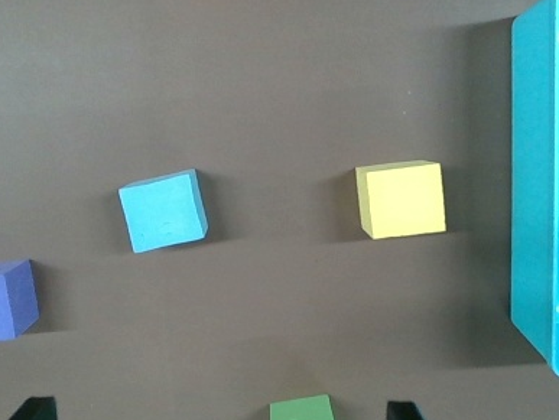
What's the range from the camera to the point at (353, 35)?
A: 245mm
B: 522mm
B
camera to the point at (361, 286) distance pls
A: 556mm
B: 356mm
A
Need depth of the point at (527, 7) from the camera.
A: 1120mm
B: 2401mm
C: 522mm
C
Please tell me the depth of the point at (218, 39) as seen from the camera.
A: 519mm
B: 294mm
A
